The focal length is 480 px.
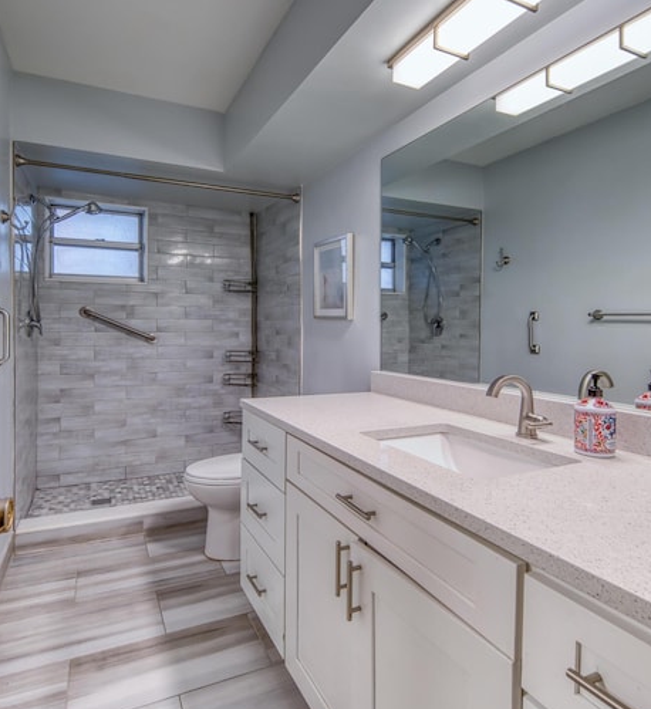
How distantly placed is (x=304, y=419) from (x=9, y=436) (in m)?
1.55

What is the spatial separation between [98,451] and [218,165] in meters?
2.10

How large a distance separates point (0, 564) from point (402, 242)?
2.25 metres

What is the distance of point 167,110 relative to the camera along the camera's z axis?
275 cm

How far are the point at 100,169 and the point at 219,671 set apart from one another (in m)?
2.63

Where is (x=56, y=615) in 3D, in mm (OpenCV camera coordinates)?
(-1067, 1037, 1832)

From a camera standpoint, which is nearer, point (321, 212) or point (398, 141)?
point (398, 141)

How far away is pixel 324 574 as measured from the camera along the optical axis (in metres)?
1.22

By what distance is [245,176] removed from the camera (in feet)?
9.73

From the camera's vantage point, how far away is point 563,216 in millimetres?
1458

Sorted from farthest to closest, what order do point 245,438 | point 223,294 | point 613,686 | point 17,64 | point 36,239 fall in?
point 223,294 > point 36,239 > point 17,64 > point 245,438 > point 613,686

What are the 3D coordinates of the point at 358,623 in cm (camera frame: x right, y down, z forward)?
(7, 61, 106)

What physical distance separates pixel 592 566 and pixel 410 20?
1541 millimetres

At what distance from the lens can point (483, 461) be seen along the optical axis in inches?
54.3

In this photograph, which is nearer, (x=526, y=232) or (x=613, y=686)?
(x=613, y=686)

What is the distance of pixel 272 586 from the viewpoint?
61.9 inches

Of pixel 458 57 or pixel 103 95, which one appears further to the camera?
pixel 103 95

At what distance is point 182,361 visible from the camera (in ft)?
12.0

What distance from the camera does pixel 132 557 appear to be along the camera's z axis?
232 cm

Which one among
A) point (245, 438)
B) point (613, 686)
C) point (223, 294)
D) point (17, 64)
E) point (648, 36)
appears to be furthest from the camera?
point (223, 294)

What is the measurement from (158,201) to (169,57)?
133 cm

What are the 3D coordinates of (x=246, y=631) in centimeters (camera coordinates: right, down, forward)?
(-30, 105, 176)

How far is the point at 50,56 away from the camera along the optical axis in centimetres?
231
